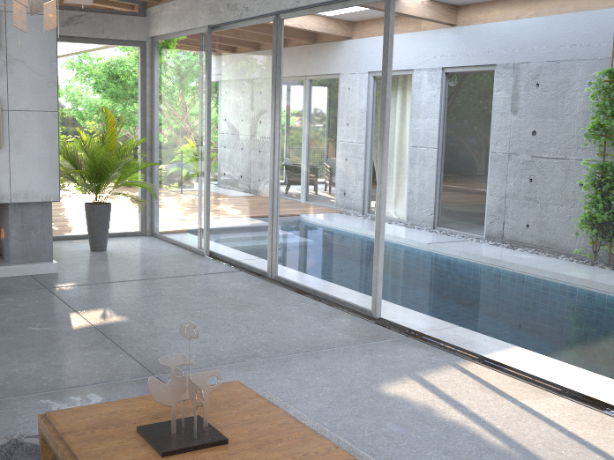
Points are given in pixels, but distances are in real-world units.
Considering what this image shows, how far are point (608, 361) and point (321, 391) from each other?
2.43 m

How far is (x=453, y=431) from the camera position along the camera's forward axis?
440 centimetres

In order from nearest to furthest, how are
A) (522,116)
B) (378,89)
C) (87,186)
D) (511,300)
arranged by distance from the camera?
(378,89)
(511,300)
(87,186)
(522,116)

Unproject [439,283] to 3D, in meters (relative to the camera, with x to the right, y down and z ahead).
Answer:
(1.46, 0.59, 8.67)

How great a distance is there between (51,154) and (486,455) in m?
5.71

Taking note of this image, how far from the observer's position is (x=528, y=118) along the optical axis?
10.6 m

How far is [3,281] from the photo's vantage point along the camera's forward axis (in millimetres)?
7766

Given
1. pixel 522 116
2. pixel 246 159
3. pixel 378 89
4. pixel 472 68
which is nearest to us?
pixel 378 89

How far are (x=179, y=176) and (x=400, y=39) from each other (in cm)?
478

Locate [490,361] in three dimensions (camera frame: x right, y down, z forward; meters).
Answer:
(1.32, 0.95, 5.68)

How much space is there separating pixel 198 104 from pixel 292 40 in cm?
213

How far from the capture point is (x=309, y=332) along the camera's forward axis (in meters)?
6.30

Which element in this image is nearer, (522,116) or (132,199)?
(132,199)

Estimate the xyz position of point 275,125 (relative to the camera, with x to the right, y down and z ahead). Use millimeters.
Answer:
(-325, -1078, 8070)

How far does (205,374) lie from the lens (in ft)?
11.0

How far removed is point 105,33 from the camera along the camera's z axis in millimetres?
10272

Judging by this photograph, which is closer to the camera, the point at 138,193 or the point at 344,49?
the point at 344,49

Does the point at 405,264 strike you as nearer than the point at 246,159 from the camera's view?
No

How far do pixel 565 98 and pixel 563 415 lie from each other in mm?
6291

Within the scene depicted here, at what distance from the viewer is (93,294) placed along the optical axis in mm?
7332

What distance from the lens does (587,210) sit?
9.56 metres

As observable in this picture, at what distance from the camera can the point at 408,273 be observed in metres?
9.15

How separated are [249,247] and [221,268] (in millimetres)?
403
